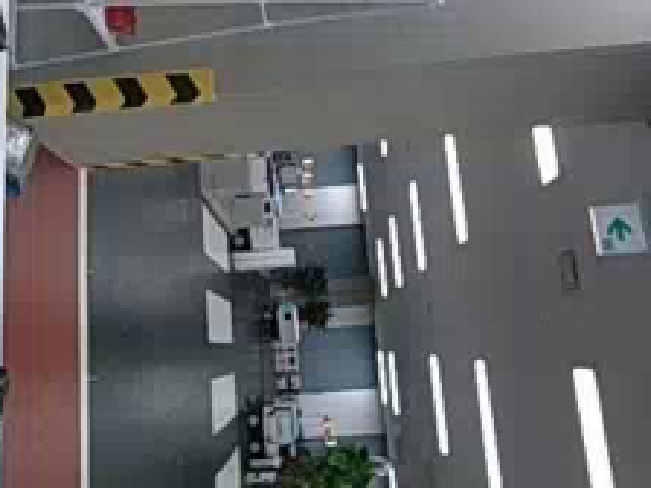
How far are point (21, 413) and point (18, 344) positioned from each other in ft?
0.892

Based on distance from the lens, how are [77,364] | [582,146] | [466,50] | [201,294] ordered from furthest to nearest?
[201,294]
[582,146]
[77,364]
[466,50]

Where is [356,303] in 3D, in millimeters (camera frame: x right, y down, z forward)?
(541, 1127, 12348)

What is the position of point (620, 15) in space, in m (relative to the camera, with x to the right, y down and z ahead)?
(1.001, -0.784, 2.224)

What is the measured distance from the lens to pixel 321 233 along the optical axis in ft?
41.204

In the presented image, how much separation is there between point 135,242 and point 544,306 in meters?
2.876

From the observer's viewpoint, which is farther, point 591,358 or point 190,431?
point 190,431

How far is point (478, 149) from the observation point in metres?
5.989

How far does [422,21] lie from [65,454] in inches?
93.65

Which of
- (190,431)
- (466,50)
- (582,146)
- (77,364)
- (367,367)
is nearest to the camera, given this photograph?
(466,50)

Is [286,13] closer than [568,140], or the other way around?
[286,13]

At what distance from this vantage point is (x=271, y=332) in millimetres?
12643

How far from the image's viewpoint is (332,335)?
12315 millimetres

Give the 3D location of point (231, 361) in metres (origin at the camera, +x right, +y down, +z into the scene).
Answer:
(-1.227, 1.497, 8.080)

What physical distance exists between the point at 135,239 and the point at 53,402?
162.6cm

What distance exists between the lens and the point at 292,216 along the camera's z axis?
495.87 inches

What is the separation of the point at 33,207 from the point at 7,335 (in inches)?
23.13

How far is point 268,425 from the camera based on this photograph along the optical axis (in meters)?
9.439

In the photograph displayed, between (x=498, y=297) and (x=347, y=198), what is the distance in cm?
689.6

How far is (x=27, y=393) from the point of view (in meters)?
2.460

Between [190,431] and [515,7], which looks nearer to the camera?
[515,7]

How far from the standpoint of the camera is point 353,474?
30.661 ft

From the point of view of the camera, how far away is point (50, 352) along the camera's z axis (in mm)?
2707
